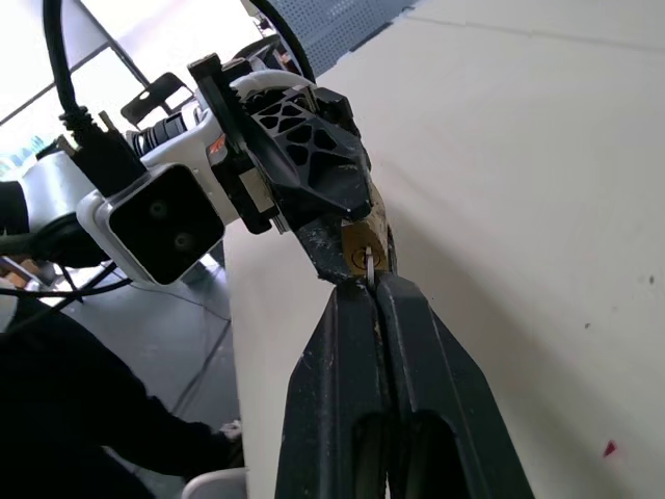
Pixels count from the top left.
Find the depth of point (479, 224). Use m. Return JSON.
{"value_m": 0.266}

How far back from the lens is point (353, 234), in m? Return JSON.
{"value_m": 0.109}

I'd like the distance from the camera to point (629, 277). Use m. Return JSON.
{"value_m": 0.191}

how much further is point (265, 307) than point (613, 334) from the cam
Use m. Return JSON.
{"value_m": 0.149}

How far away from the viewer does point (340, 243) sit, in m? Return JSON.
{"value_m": 0.120}

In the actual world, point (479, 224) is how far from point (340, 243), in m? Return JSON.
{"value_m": 0.174}

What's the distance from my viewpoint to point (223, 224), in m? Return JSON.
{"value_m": 0.184}

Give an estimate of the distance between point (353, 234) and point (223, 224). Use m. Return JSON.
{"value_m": 0.092}

